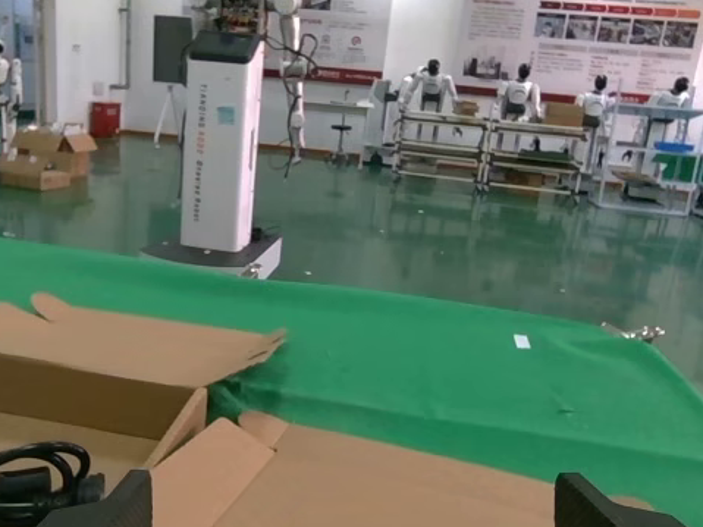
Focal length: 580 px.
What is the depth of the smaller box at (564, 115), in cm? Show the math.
True size ≈ 36.2 cm
Endpoints: (545, 113), (583, 117)
Apparent size = √((583 − 545)² + (117 − 113)²) = 38 px
Depth = focal length × true size ÷ apparent size = 580 × 36.2 ÷ 38 = 552.5 cm
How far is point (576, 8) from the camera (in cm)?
595.0
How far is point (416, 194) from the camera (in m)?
5.48
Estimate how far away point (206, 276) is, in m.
0.82
